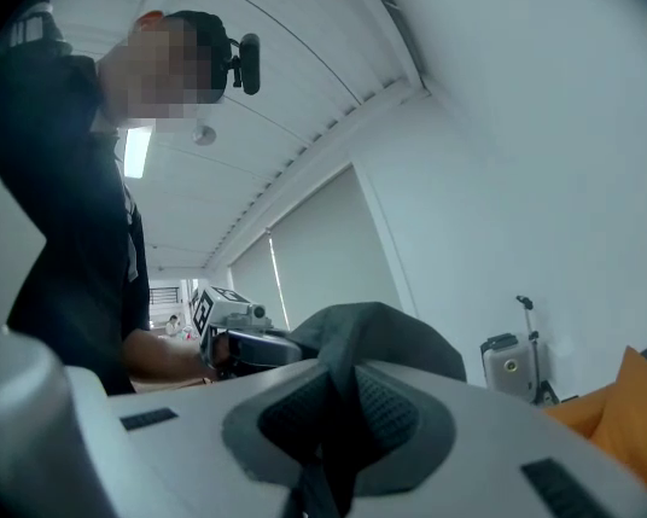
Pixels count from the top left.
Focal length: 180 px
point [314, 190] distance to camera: 2.25 m.
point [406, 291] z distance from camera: 1.31 m.
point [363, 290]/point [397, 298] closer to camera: Point [397, 298].
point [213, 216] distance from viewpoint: 2.72 m.
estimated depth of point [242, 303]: 0.25 m.
